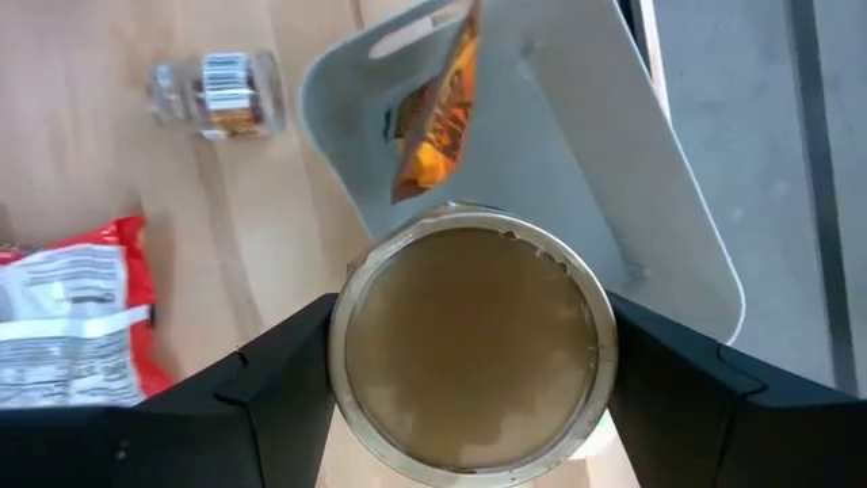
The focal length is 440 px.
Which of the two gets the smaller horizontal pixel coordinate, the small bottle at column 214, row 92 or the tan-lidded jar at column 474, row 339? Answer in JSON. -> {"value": "the small bottle"}
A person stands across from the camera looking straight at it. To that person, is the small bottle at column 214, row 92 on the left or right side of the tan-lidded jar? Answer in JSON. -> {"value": "right"}
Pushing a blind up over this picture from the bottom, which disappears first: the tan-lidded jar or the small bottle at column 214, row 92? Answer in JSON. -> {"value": "the tan-lidded jar"}
